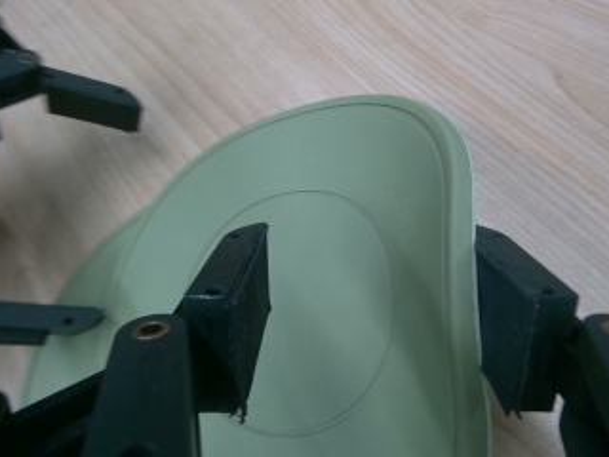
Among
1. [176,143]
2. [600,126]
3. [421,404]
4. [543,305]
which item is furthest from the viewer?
[176,143]

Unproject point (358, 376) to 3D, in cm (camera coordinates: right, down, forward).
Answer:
(1.5, 3.9, 10.9)

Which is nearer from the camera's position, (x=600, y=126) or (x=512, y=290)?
(x=512, y=290)

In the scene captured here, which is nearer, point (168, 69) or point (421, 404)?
point (421, 404)

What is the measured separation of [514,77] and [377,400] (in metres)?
0.136

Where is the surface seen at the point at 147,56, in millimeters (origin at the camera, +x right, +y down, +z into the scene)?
(-91, -100, 245)

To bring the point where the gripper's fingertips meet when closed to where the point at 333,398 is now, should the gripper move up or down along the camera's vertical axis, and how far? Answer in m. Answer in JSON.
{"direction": "down", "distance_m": 0.039}

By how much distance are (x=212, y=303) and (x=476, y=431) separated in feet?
0.214

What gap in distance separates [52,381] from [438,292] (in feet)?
0.525

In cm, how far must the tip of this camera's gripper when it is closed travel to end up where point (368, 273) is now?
1.5

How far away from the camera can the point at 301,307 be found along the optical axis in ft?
0.432

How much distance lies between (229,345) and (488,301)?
53mm

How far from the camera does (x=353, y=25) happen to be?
19.9 centimetres

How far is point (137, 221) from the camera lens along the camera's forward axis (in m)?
0.186

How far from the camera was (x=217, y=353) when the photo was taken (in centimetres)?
7.2

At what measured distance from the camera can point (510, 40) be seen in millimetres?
167

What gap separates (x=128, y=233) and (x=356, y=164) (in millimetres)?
107

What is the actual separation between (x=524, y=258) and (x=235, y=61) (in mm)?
184

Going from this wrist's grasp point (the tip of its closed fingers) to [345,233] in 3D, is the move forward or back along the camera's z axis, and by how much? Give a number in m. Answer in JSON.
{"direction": "forward", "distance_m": 0.025}

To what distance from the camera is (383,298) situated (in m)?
0.117

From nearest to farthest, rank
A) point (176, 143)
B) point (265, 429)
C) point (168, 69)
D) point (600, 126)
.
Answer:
point (265, 429) → point (600, 126) → point (176, 143) → point (168, 69)

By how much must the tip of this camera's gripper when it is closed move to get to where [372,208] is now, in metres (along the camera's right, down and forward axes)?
(0.007, -0.013, 0.023)

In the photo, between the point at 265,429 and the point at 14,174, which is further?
the point at 14,174

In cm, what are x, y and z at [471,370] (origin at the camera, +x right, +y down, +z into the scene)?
(3.7, 3.2, 9.0)

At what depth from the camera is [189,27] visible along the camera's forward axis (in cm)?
24.1

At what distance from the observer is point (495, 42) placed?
16.9 cm

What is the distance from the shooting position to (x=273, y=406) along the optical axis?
119mm
